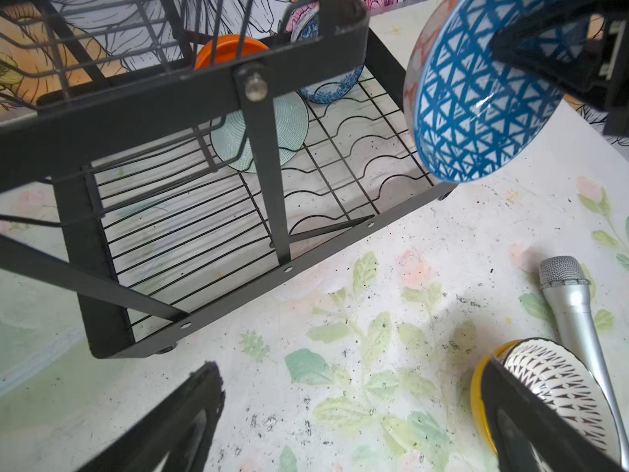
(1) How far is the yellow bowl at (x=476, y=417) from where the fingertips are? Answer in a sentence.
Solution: The distance from the fingertips to the yellow bowl at (x=476, y=417) is 23 cm.
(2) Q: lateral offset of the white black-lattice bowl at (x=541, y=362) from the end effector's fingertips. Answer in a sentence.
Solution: The lateral move that lines the hand up with the white black-lattice bowl at (x=541, y=362) is 19 cm right.
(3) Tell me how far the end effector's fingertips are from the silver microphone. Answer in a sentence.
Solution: The Euclidean distance from the gripper fingertips to the silver microphone is 33 cm.
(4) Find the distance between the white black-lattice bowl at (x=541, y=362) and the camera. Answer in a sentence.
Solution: Looking through the camera, the white black-lattice bowl at (x=541, y=362) is about 26 cm away.
